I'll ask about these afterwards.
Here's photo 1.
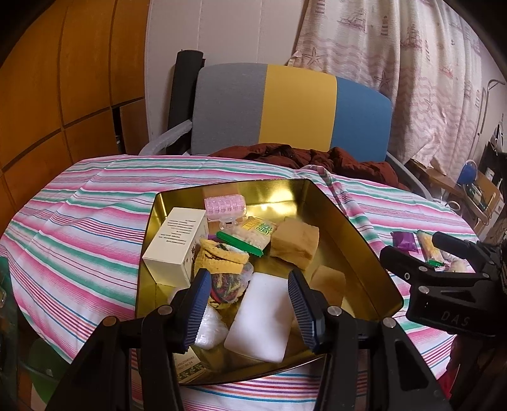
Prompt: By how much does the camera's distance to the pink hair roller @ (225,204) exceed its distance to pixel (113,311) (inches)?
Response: 4.8

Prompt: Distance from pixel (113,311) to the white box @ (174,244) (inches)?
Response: 5.0

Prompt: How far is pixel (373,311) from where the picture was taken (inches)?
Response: 7.8

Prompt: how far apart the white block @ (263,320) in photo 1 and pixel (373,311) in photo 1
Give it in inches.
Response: 6.1

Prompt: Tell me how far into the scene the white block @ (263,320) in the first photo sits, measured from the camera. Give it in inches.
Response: 6.7

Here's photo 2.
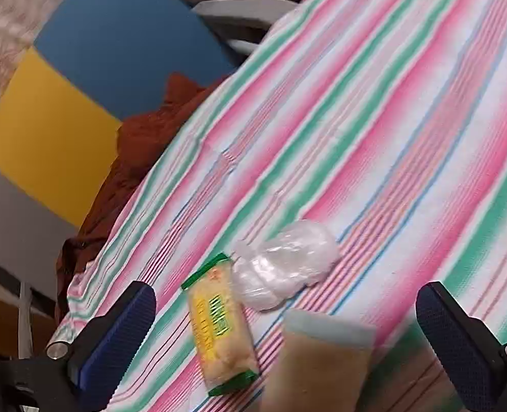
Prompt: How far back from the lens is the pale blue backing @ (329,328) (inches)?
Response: 5.8

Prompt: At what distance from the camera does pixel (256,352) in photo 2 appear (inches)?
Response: 8.3

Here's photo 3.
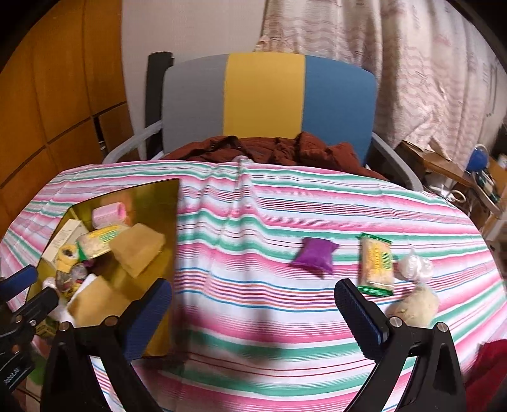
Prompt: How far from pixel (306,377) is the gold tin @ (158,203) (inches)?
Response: 13.8

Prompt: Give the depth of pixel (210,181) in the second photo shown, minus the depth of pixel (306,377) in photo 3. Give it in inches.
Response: 7.2

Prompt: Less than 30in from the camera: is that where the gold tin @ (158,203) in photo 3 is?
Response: yep

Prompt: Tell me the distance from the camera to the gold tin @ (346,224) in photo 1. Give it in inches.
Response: 10.3

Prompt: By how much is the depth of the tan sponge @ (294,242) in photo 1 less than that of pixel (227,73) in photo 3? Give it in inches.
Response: 19.4

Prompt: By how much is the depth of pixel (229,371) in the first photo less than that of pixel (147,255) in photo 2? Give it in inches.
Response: 8.0

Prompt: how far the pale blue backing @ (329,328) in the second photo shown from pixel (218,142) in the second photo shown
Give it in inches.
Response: 9.9

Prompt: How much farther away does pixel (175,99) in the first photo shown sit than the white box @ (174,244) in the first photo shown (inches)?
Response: 29.2

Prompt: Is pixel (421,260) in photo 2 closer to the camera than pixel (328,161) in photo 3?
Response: yep

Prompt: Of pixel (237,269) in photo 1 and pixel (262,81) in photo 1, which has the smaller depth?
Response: pixel (237,269) in photo 1

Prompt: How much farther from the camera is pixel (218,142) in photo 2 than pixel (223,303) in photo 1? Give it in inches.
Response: 6.7

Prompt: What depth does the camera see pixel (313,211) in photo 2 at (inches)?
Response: 9.2

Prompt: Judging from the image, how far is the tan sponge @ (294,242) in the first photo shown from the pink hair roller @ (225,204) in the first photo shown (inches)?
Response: 4.9

